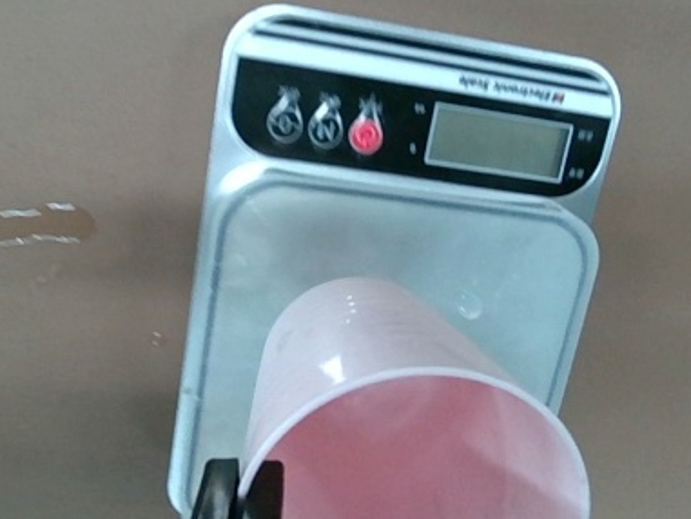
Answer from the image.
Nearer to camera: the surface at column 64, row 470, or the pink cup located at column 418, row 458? The pink cup located at column 418, row 458
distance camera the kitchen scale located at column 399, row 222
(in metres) Approx. 0.242 m
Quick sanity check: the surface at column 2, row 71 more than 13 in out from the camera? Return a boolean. False
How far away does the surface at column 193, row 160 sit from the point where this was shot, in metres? Approx. 0.259 m
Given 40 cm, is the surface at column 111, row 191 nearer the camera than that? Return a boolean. True
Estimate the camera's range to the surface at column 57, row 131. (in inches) Approx. 9.7 in
